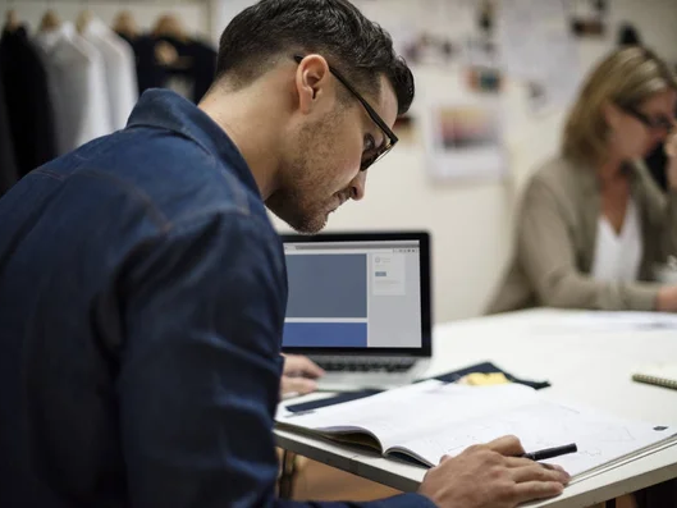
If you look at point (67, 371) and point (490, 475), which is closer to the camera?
point (67, 371)

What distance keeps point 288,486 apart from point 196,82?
1446 mm

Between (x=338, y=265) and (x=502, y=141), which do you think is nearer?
(x=338, y=265)

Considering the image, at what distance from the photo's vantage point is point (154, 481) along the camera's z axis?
756 millimetres

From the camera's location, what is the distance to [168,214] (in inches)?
31.1

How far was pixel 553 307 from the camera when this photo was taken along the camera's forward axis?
254cm

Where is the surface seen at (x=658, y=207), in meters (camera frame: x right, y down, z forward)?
(1.03, -0.15, 2.81)

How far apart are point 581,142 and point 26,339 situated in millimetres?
2289

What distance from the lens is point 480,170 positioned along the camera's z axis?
3.79 meters

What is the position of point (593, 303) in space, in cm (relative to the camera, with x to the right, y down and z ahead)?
(71, 14, 244)

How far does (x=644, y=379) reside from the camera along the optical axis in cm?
162

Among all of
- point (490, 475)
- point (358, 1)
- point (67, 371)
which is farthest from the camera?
point (358, 1)

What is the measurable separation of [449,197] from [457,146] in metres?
0.22

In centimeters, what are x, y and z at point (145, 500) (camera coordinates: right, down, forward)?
(-17, 22, 77)

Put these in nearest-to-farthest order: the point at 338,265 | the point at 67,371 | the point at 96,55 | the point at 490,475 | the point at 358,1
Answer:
1. the point at 67,371
2. the point at 490,475
3. the point at 338,265
4. the point at 96,55
5. the point at 358,1

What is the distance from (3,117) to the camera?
8.00 ft

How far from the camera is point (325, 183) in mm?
1079

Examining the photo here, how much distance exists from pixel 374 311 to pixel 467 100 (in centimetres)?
223

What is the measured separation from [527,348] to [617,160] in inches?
42.6

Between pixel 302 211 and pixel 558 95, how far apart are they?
313 centimetres

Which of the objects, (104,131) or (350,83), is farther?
(104,131)

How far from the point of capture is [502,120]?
3.82m

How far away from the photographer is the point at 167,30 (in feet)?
9.27
